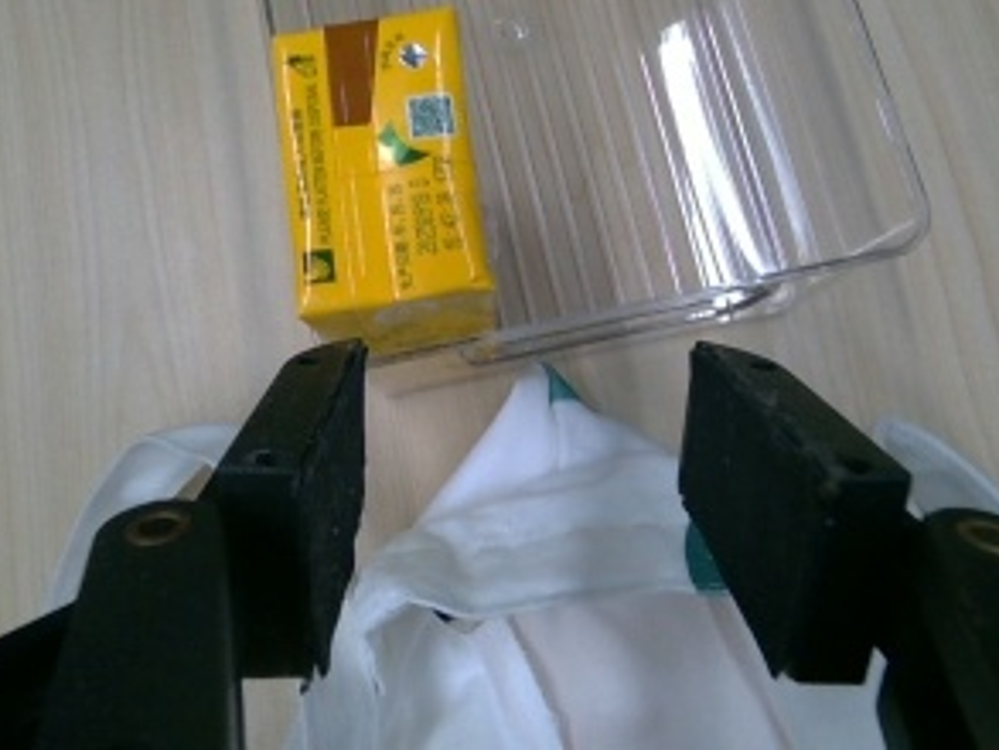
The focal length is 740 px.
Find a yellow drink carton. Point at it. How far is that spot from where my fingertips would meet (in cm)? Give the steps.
Where the fingertips would meet: pixel (511, 384), depth ≈ 11.2 cm
Yellow drink carton: pixel (390, 178), depth ≈ 15.0 cm
Forward = object depth - fingertip depth = 15.0 - 11.2 = 3.8 cm
Right of the fingertips ≈ -2.1 cm
Down from the fingertips ≈ -3.9 cm
Total distance = √(forward² + right² + down²) = √(3.8² + (-2.1)² + (-3.9)²) = 5.8 cm
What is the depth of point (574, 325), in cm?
23.5
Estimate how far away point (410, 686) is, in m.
0.219
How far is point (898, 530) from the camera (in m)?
0.067
